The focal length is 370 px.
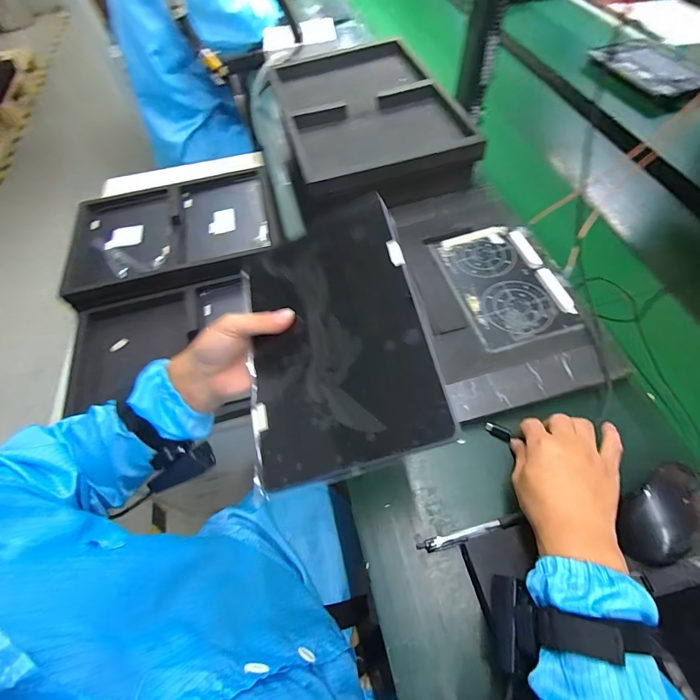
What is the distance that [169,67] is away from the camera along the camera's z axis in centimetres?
95.1

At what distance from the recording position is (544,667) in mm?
274

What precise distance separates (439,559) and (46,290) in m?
1.868

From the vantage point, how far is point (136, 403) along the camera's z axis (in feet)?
1.187

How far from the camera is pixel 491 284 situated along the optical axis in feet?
1.759

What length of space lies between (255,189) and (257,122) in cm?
16.0

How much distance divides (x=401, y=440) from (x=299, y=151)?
524 millimetres

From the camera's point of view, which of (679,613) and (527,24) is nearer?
(679,613)

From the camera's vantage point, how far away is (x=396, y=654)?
1.177 ft

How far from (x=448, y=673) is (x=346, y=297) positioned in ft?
1.191

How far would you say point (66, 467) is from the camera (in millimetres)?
355

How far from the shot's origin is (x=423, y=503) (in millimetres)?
424

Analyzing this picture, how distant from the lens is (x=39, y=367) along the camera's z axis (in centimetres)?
140.4

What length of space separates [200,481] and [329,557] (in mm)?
418

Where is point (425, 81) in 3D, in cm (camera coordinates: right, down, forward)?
(14.1, -49.8, 69.4)

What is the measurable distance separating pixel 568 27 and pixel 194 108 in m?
1.141

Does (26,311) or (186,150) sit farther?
(26,311)

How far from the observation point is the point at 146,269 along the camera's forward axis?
2.310ft

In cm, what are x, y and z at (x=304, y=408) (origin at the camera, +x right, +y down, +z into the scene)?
(-3.9, 5.0, 32.2)

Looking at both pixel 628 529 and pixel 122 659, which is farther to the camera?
pixel 628 529

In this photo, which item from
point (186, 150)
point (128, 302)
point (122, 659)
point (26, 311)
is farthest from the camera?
point (26, 311)

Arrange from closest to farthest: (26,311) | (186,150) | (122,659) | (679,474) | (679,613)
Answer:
(122,659)
(679,613)
(679,474)
(186,150)
(26,311)

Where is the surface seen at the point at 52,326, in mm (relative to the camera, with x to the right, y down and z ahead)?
(-1188, -92, 1495)
